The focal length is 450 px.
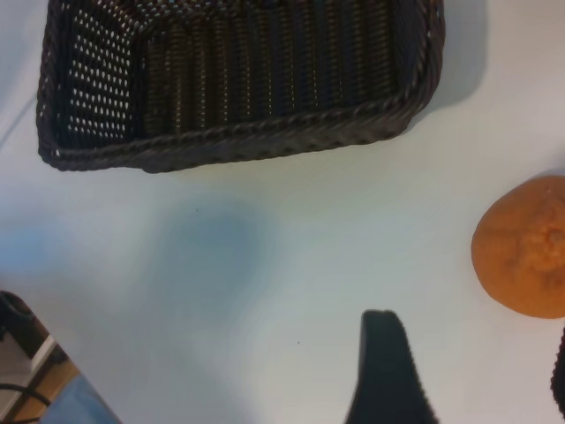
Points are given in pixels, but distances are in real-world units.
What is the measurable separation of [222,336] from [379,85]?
25.3 centimetres

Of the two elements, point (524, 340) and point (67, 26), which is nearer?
point (524, 340)

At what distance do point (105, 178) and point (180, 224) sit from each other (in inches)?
4.28

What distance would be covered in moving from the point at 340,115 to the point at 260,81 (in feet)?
0.482

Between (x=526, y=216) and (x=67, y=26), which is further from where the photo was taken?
(x=67, y=26)

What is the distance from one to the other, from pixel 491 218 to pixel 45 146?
1.117 feet

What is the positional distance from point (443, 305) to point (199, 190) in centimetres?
24.0

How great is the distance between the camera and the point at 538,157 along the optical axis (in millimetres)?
331

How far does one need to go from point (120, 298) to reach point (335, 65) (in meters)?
0.293

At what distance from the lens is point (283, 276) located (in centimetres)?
38.8

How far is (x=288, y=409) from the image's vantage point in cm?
36.0

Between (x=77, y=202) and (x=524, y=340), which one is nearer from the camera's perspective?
(x=524, y=340)

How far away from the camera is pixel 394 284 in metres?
0.355

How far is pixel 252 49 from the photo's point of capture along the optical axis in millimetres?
426

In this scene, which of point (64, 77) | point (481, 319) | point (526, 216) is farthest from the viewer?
point (64, 77)

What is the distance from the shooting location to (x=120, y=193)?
46.8 cm

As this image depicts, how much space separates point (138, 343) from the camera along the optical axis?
41.5 centimetres

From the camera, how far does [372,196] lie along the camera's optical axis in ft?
1.231

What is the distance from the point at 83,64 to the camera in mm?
412

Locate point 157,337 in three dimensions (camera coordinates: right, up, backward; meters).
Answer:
(-0.115, -0.123, -0.411)

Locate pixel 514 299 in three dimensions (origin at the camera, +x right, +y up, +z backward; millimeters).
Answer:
(142, -61, -286)

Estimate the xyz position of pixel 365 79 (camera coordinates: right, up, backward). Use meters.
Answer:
(0.068, 0.103, -0.386)

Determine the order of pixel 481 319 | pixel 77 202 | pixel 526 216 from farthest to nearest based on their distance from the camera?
pixel 77 202 > pixel 481 319 > pixel 526 216
